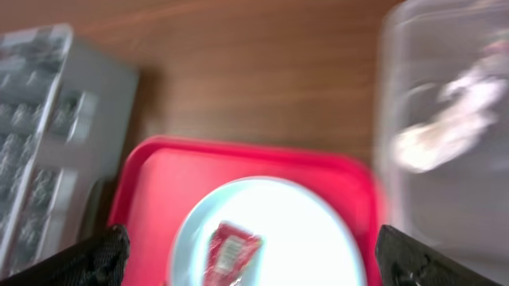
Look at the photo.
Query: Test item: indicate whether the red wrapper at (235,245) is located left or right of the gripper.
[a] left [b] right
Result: a
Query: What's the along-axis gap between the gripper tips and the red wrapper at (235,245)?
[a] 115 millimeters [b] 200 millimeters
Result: a
